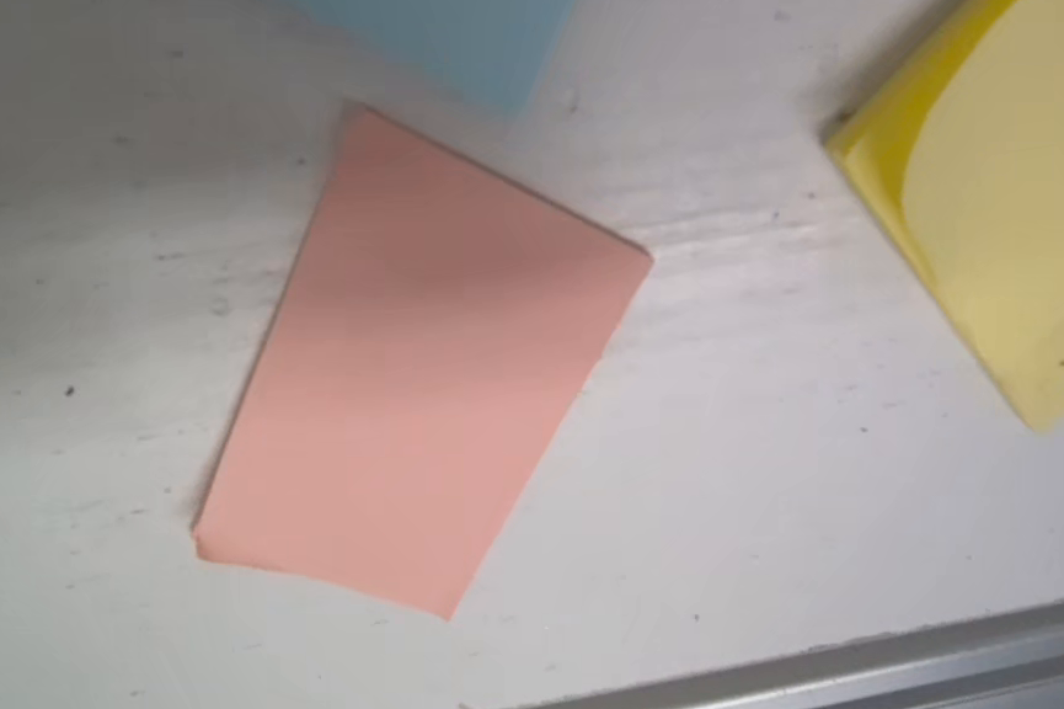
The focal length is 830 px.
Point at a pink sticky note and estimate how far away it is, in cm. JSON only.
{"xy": [458, 296], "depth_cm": 13.1}
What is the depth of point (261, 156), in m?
0.116
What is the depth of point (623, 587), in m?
0.171
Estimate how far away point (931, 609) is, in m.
0.189
